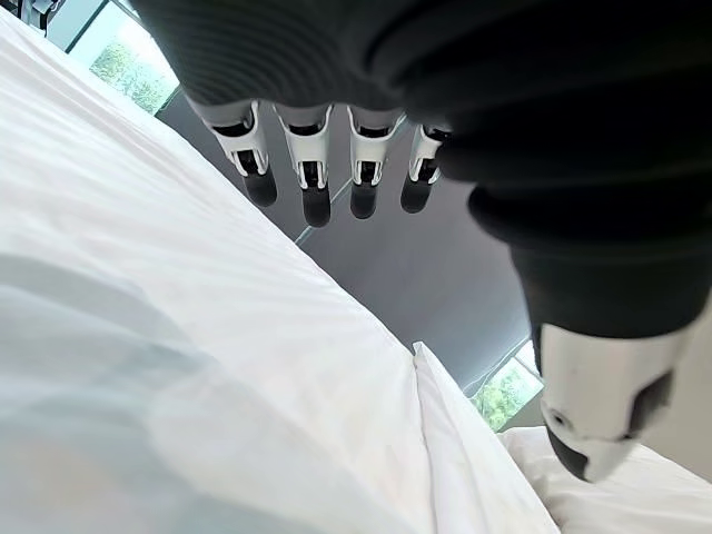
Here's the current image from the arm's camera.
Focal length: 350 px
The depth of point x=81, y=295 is 0.112 m.
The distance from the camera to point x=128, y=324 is 0.117 m.
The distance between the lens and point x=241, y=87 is 0.077 m.
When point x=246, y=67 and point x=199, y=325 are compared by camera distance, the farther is point x=199, y=325.
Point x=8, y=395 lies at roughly 0.075 m from the camera.
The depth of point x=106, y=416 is 0.086 m.
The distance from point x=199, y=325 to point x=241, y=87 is 0.099 m.
